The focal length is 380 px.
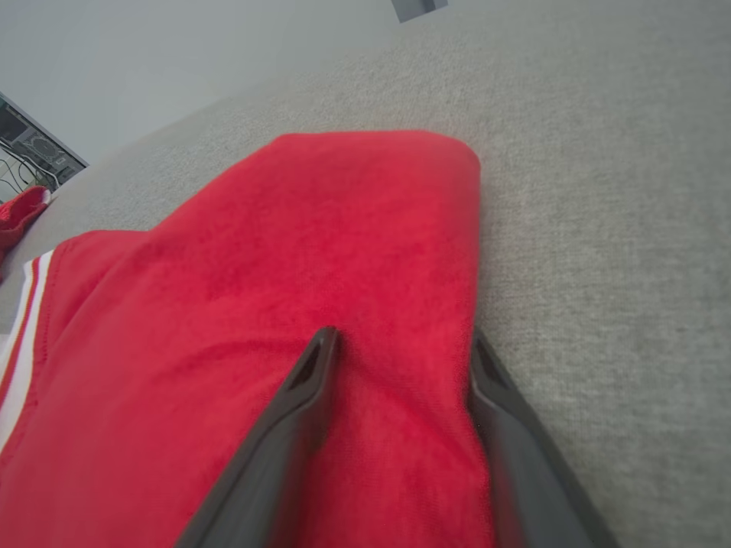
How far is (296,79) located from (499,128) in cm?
19.4

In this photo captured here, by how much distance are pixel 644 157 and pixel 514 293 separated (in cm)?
5.1

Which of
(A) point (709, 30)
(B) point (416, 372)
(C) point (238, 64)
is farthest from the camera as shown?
(C) point (238, 64)

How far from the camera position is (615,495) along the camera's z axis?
0.059 metres

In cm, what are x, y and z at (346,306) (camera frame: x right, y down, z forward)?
(-0.5, 0.9, 10.3)

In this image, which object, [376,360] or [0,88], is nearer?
[376,360]

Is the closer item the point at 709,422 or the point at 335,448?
the point at 709,422

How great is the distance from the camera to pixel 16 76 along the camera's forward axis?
846 mm

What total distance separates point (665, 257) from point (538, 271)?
0.026 m

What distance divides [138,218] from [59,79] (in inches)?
32.60

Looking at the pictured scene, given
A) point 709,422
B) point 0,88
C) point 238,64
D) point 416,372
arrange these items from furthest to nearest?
point 0,88 > point 238,64 > point 416,372 > point 709,422

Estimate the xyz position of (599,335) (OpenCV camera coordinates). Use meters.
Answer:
(0.049, 0.013, 0.074)

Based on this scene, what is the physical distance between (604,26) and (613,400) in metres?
0.145

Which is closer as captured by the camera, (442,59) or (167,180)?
(442,59)

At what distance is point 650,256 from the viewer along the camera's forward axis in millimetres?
78

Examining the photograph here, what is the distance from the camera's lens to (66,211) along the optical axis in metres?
0.363

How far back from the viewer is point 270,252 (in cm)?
11.8

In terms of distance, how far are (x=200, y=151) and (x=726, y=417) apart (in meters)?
0.299

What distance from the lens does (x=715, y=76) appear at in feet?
0.328

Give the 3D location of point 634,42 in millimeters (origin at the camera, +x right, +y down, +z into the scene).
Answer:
(92, -80, 125)

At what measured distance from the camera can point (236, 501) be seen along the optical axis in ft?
0.201

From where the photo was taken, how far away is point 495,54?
163 millimetres

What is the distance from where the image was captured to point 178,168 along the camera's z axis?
10.79 inches
